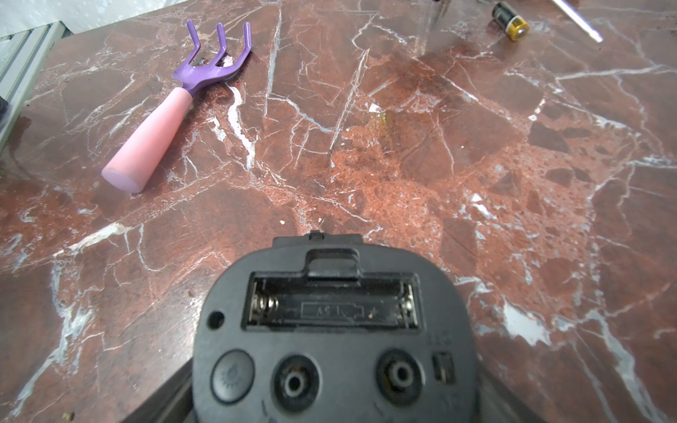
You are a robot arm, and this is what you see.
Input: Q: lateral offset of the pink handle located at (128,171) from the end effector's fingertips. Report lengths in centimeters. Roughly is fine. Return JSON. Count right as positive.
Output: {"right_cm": -15}
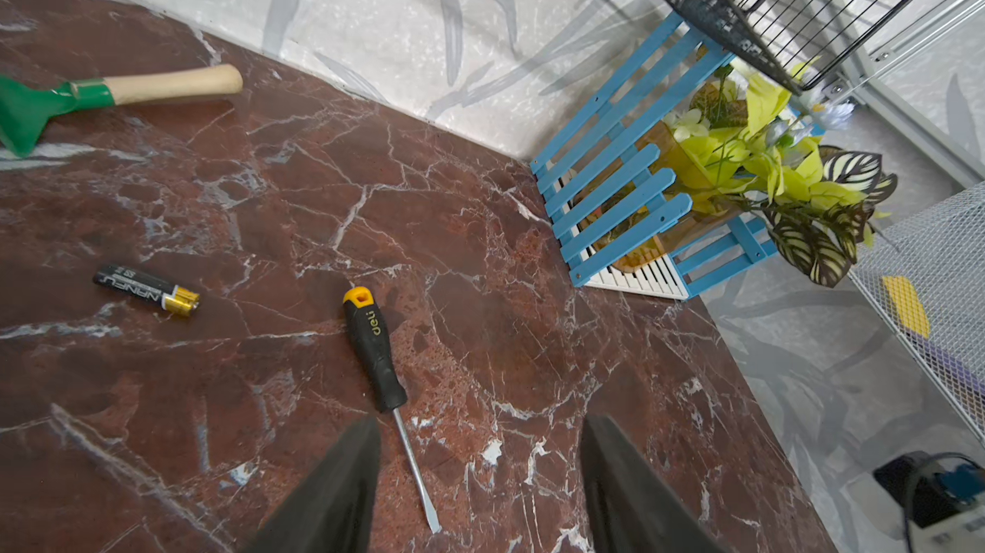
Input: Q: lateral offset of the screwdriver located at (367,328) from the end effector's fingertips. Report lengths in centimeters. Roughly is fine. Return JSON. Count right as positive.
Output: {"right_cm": -8}
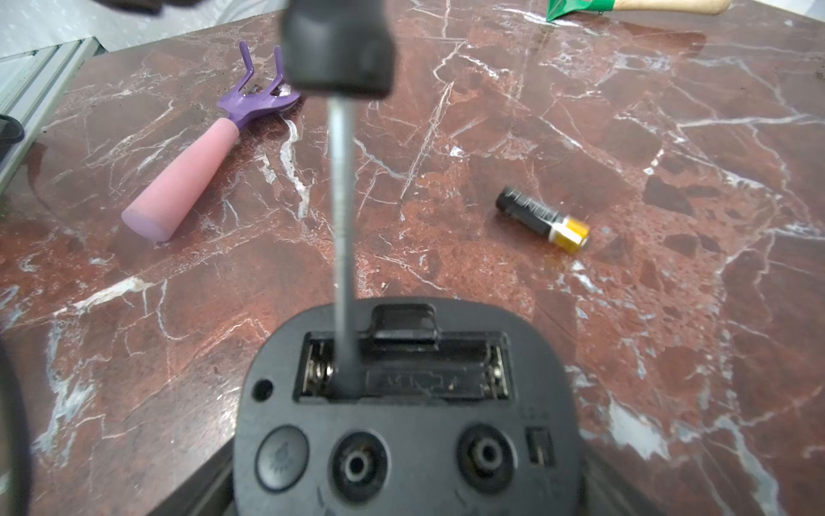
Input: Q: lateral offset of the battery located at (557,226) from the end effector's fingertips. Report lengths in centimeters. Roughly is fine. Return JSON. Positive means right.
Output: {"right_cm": 8}
